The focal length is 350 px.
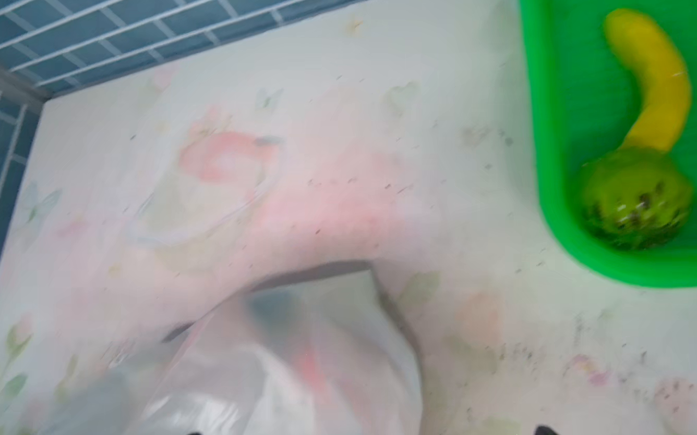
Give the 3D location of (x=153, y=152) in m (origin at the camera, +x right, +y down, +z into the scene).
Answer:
(-0.309, -0.093, 0.581)

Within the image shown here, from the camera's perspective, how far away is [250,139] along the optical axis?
0.510 meters

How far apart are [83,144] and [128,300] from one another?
329mm

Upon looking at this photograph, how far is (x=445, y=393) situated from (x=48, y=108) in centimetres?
89.1

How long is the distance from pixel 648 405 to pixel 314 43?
0.533 metres

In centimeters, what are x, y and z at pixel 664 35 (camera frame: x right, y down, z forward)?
(28.4, -15.2, 31.5)

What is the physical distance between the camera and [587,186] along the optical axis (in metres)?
0.267

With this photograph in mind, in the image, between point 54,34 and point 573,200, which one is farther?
point 54,34

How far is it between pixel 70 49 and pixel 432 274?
0.748 m

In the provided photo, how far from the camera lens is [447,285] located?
0.345m

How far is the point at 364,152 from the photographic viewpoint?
43.2 cm

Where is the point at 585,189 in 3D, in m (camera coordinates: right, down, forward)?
(0.185, -0.019, 0.269)

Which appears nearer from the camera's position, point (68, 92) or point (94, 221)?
point (94, 221)

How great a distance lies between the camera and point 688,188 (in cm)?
24.1

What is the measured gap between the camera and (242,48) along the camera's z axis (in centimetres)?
57.5

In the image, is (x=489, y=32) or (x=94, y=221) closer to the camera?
(x=489, y=32)

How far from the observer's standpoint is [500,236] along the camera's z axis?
341 mm

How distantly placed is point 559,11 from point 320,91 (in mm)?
289

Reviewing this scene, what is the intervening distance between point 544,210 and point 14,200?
89.5 cm

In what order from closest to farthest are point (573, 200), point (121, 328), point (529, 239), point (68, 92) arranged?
point (573, 200), point (529, 239), point (121, 328), point (68, 92)

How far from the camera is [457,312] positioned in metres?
0.333

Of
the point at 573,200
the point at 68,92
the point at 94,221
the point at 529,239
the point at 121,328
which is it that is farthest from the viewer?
the point at 68,92

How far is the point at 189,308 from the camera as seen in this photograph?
0.458m
